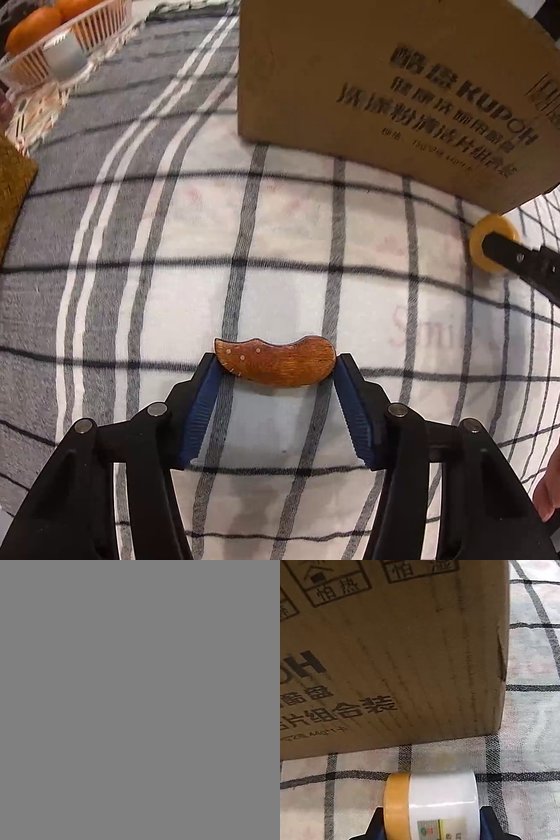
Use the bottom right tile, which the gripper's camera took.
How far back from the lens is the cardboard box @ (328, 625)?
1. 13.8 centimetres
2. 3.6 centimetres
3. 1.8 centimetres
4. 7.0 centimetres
4.
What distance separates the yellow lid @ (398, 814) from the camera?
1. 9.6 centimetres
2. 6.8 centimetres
1.
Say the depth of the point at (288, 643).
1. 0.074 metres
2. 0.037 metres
1.
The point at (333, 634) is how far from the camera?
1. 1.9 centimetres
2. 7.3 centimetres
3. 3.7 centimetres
2.
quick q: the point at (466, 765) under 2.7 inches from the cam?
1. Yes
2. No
2.
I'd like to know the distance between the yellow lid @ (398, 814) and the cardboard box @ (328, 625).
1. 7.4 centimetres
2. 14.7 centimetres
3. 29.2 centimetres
1.
